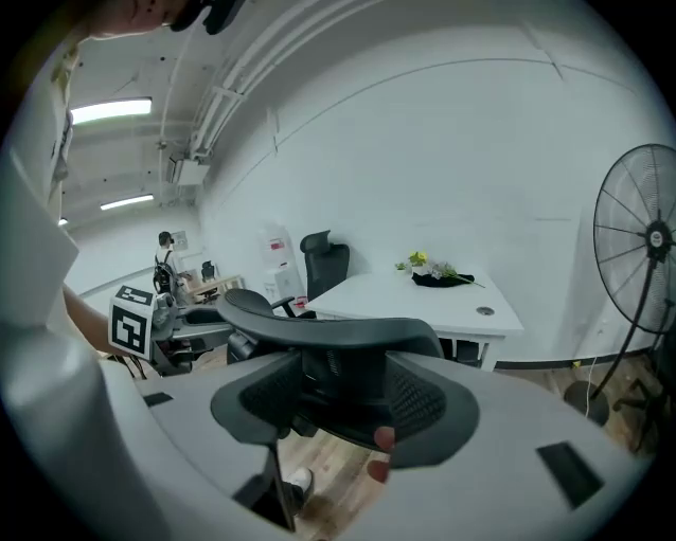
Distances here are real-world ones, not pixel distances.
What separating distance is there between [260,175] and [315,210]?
1.053 meters

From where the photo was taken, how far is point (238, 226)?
2.333 metres

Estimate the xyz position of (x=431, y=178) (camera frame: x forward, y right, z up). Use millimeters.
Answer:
(836, 581, 573)

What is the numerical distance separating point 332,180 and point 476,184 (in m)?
1.032

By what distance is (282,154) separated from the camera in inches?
56.97

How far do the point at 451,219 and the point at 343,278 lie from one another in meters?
0.844

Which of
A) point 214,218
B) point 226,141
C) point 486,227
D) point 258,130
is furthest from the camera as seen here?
point 214,218

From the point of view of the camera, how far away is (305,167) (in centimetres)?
133.2

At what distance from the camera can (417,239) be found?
995 millimetres

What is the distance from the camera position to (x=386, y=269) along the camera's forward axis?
117.7 centimetres

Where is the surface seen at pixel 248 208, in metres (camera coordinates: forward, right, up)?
(2.046, -1.278, 0.891)

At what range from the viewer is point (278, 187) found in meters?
1.600

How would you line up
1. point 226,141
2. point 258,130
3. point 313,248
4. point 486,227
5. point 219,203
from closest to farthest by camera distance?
1. point 486,227
2. point 313,248
3. point 258,130
4. point 226,141
5. point 219,203

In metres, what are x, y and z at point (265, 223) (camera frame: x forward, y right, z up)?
(1.645, -0.796, 0.511)

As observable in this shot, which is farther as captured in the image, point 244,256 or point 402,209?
point 244,256

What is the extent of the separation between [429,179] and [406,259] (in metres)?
0.552

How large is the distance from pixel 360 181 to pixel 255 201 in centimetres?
151.0

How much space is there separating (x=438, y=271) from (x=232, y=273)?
139.20 inches

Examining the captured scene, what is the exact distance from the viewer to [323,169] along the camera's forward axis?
1.240 m

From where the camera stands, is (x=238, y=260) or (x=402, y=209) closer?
(x=402, y=209)

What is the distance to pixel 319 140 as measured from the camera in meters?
1.177

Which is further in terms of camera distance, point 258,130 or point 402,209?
point 258,130

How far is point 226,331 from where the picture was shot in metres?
0.209
